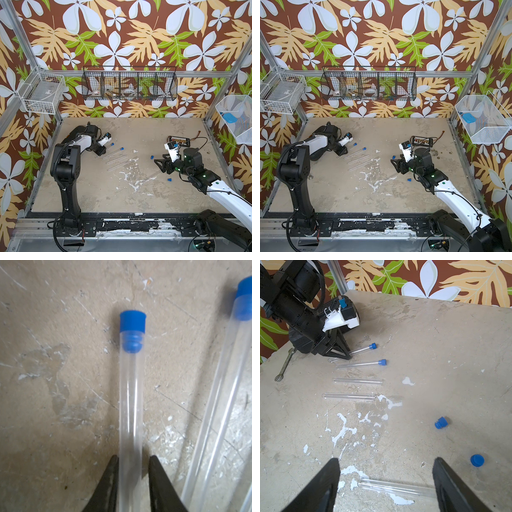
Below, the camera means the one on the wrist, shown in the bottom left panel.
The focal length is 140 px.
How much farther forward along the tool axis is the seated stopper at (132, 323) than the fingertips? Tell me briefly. Roughly 0.023 m ahead of the tips.
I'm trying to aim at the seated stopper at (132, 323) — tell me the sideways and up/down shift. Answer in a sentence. 0.001 m left and 0.081 m up should do it.
